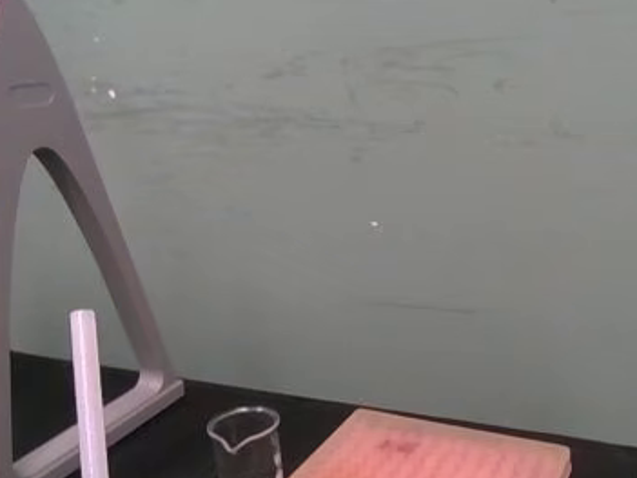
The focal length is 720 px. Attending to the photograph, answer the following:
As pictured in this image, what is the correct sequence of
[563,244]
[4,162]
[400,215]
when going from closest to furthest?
[4,162]
[563,244]
[400,215]

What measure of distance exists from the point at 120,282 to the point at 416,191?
13.29 inches

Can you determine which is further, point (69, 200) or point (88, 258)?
point (88, 258)

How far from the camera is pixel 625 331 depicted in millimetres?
654

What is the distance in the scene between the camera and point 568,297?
0.672 m

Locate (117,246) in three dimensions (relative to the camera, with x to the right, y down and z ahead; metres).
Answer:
(-0.129, 0.006, 0.473)

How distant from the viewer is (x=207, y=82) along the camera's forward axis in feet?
2.623

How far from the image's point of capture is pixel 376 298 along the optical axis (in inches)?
30.39

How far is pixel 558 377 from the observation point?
0.697 m

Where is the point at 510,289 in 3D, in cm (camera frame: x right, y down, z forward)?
(19.1, 5.1, 69.8)

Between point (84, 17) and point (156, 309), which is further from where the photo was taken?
point (156, 309)

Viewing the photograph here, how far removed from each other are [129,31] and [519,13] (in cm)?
42.8

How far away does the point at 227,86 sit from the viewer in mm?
789

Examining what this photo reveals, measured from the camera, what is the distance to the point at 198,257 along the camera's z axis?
87.1 centimetres

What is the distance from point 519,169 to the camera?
2.181 ft

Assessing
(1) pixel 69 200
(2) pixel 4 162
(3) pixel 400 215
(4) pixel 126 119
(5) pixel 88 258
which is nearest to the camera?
(2) pixel 4 162

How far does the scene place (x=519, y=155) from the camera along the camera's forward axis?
662mm

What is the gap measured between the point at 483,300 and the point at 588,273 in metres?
0.109

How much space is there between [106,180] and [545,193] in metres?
0.526

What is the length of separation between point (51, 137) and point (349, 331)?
44.7 centimetres

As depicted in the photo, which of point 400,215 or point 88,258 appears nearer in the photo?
point 400,215

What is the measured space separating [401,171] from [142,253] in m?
0.364

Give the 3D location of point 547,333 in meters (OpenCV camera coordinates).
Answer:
(0.228, 0.094, 0.691)
